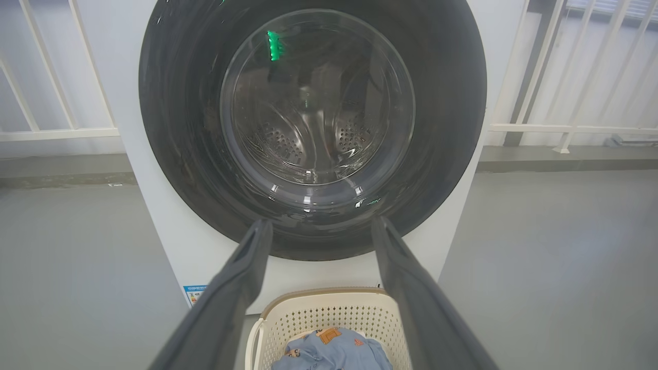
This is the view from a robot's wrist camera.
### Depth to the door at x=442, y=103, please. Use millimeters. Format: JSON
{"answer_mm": 360}

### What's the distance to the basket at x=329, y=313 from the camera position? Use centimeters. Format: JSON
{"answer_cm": 52.1}

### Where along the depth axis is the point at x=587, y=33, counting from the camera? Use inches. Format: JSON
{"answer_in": 40.1}

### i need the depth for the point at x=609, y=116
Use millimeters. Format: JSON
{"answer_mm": 1192}

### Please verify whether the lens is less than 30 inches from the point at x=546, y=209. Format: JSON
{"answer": false}

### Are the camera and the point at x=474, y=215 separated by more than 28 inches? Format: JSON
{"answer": true}

